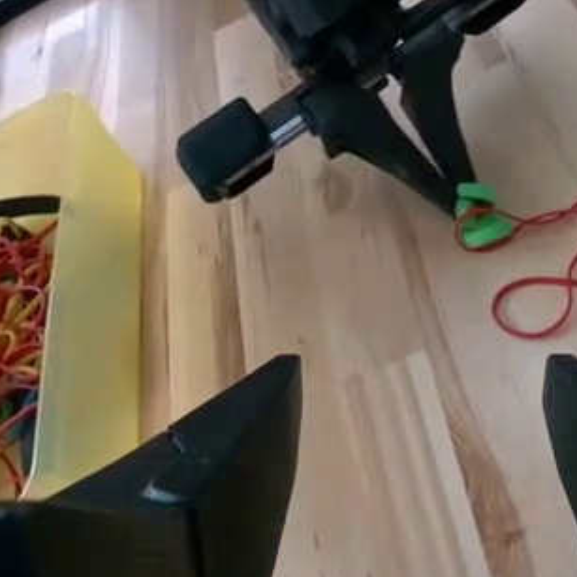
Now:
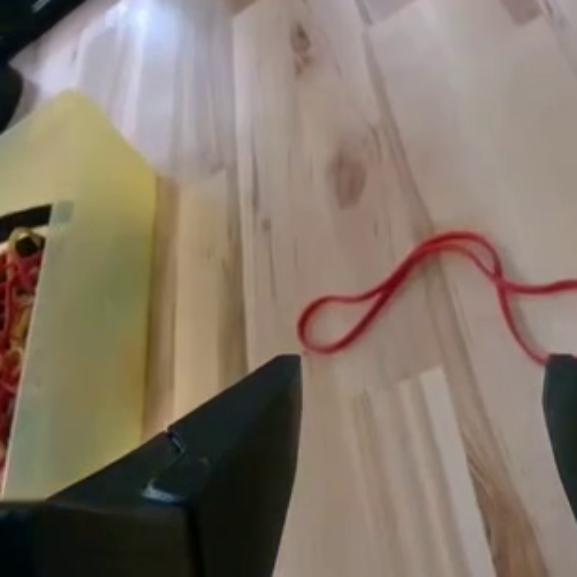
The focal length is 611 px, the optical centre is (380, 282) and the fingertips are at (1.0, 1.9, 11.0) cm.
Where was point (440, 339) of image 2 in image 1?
[423, 327]
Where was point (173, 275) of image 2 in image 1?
[164, 269]
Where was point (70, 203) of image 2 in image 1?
[58, 197]
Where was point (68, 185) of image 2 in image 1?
[56, 180]
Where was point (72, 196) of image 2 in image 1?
[59, 190]
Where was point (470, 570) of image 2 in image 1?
[452, 515]
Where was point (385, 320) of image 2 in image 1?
[372, 311]
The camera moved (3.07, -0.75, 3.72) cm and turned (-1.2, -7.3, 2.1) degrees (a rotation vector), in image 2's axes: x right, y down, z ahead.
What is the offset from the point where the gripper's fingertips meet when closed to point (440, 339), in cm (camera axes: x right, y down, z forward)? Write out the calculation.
Same point in image 1: (423, 327)
Lens distortion: small
With the camera's turn undone = (423, 327) rotated by (1.2, 7.3, -2.1) degrees = (504, 312)
Shift in x = 504 - 440 = 64 px
Pixels from centre = 504 - 380 = 124 px
Depth = (focal length × move right - pixels from centre × move ahead) / shift = (611 × 3.07 - 124 × 3.72) / 64 = (1875.77 - 461.28) / 64 = 1414.49 / 64 = 22.1 cm
Right of the camera = (x - centre x) × depth / focal length = (440 - 380) × 22.1 / 611 = 2.2 cm
Down from the camera = (y - centre y) × depth / focal length = (339 - 282) × 22.1 / 611 = 2.1 cm
Offset = (right, down, depth) - fingertips = (2.2, 2.1, 22.1) - (1.0, 1.9, 11.0) = (1.2, 0.2, 11.1) cm
Between the fingers? no
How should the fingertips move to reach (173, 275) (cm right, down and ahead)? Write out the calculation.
Same point in image 1: (164, 269)
Lens distortion: small
With the camera's turn undone = (164, 269) rotated by (1.2, 7.3, -2.1) degrees = (248, 263)
Shift in x = 248 - 173 = 75 px
Pixels from centre = 248 - 380 = -132 px
Depth = (focal length × move right - pixels from centre × move ahead) / shift = (611 × 3.07 - (-132) × 3.72) / 75 = (1875.77 - (-491.04)) / 75 = 2366.81 / 75 = 31.6 cm
Right of the camera = (x - centre x) × depth / focal length = (173 - 380) × 31.6 / 611 = -10.7 cm
Down from the camera = (y - centre y) × depth / focal length = (275 - 282) × 31.6 / 611 = -0.4 cm
Offset = (right, down, depth) - fingertips = (-10.7, -0.4, 31.6) - (1.0, 1.9, 11.0) = (-11.7, -2.3, 20.6) cm
Between the fingers? no
